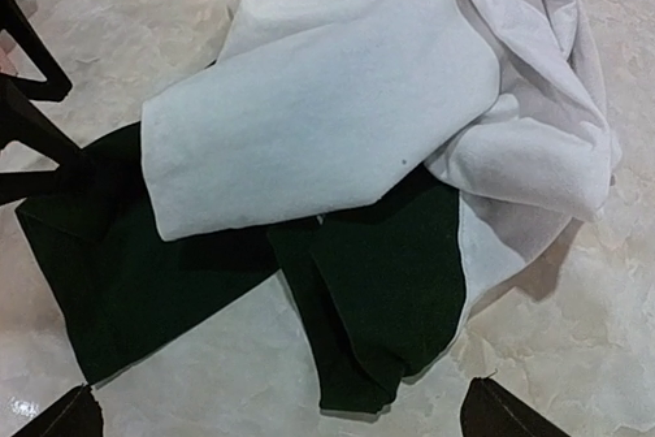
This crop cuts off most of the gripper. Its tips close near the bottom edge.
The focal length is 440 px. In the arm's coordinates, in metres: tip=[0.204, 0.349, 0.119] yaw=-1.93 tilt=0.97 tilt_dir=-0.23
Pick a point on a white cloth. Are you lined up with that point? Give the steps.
White cloth: pixel (462, 70)
Where the gripper would land, going straight down: (327, 417)
Error right in the picture: about 0.076 m
Error up in the picture: about 0.131 m
Picture right, in the arm's axes = (cos(yaw), sin(yaw)) = (cos(-1.93), sin(-1.93)) = (-0.352, -0.936)
Picture up, in the arm's axes = (-sin(yaw), cos(yaw)) = (0.936, -0.352)
Move = error right * picture right + error up * picture up = 0.076 * (-0.352, -0.936) + 0.131 * (0.936, -0.352) = (0.096, -0.117) m
New position = tip + move = (0.204, 0.349) + (0.096, -0.117) = (0.300, 0.232) m
Distance to move = sqrt(0.096^2 + (-0.117)^2) = 0.151 m
Lined up (within 0.02 m)? 0.151 >= 0.02, so no
